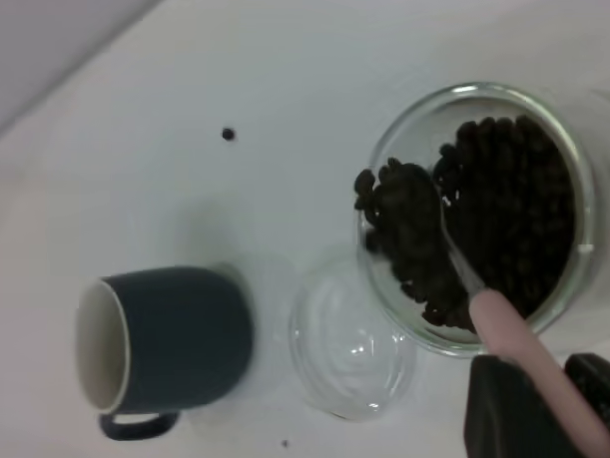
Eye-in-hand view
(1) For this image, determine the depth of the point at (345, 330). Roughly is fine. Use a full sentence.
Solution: The camera sees the point at (345, 330) at a depth of 33 centimeters.
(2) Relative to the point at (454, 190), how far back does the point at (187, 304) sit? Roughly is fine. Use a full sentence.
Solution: The additional distance from the camera to the point at (187, 304), beyond the point at (454, 190), is 15 centimeters.
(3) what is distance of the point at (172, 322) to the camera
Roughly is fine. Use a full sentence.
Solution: The point at (172, 322) sits 35 centimeters from the camera.
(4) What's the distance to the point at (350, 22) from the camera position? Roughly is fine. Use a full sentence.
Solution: From the viewpoint of this photo, the point at (350, 22) is 34 centimeters away.
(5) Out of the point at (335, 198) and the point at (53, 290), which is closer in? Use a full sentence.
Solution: Comparing the point at (335, 198) and the point at (53, 290), the smaller distance from the camera belongs to the point at (335, 198).
